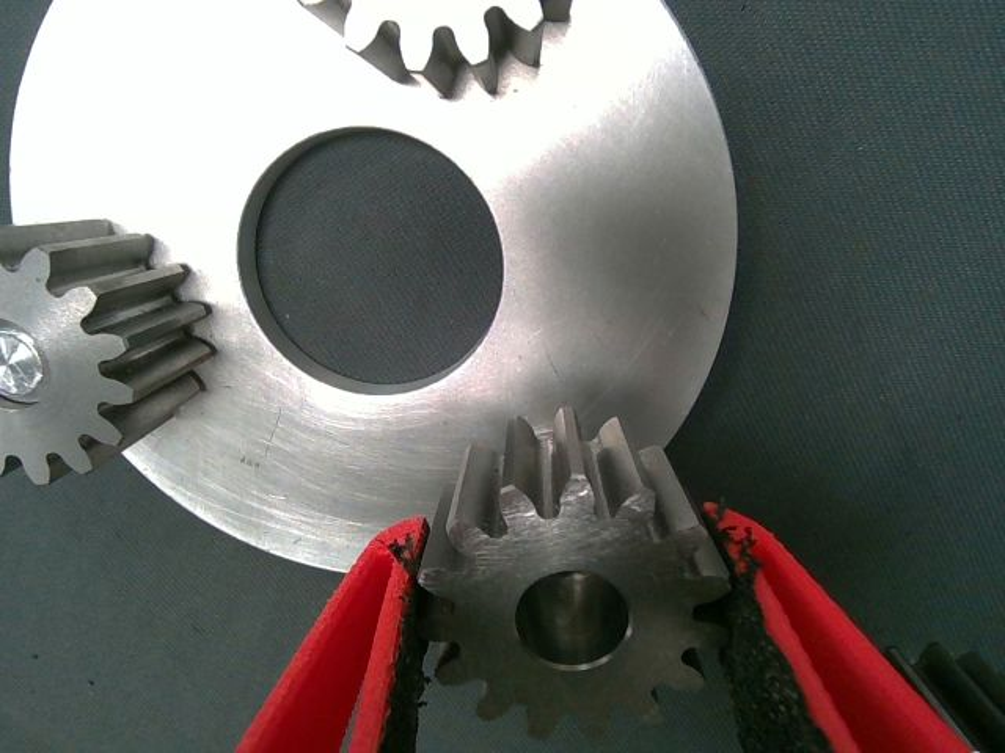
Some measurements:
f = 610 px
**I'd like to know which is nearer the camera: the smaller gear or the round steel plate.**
The smaller gear.

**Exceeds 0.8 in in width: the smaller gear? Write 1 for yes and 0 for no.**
1

